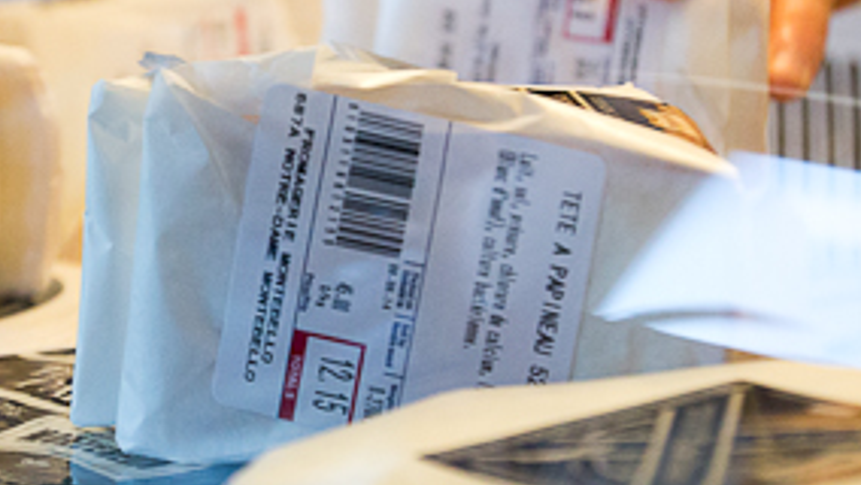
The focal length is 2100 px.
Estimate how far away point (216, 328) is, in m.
0.429
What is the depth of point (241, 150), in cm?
42.4
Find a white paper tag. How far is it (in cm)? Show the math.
Pixel: (401, 262)
Endpoints: (228, 301), (598, 216)
Size in the image = √((598 - 228)² + (301 - 216)²) = 380 px
Physical size ≈ 7.5 cm
Distance = focal length · physical size / size in the image = 2100 · 7.5 / 380 = 41.4 cm
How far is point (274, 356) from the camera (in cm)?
42.2
